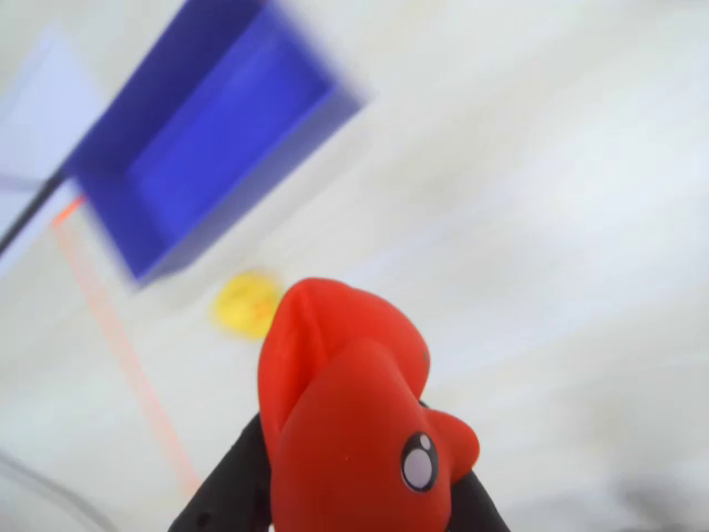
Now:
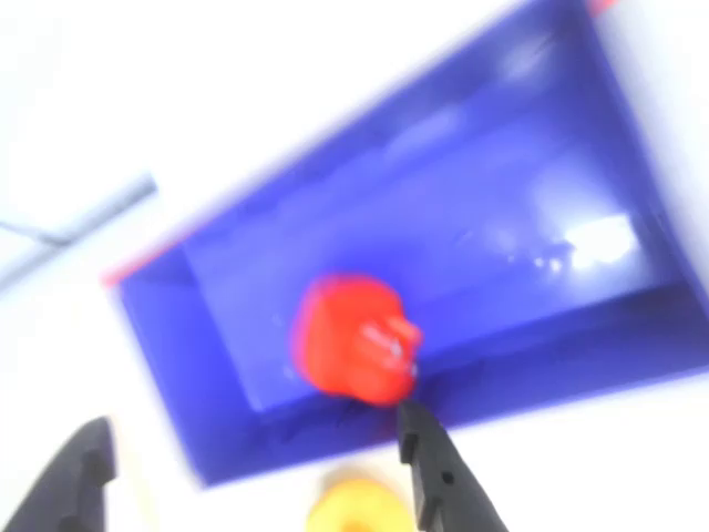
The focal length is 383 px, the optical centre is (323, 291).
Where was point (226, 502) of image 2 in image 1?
[171, 390]
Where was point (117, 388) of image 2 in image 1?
[91, 338]
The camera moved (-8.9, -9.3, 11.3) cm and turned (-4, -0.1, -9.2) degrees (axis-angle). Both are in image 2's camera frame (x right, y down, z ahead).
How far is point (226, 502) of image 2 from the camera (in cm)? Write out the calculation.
Same point in image 1: (171, 390)
Lens distortion: small
Corrected for the turn = (171, 390) rotated by (4, 0.1, 9.2) degrees = (162, 337)
Disparity in y = 337 - 502 = -165 px
Pixels from centre = 337 - 291 = 46 px
Depth = (focal length · move down - pixels from centre · move ahead) / disparity = (383 · (-9.3) - 46 · 11.3) / (-165) = (-3561.9 - 519.8) / (-165) = -4081.7 / (-165) = 24.7 cm
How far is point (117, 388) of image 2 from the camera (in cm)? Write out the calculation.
Same point in image 1: (91, 338)
Lens distortion: small
Corrected for the turn = (91, 338) rotated by (4, 0.1, 9.2) degrees = (90, 274)
Disparity in y = 274 - 388 = -114 px
Pixels from centre = 274 - 291 = -17 px
Depth = (focal length · move down - pixels from centre · move ahead) / disparity = (383 · (-9.3) - (-17) · 11.3) / (-114) = (-3561.9 - (-192.1)) / (-114) = -3369.8 / (-114) = 29.6 cm
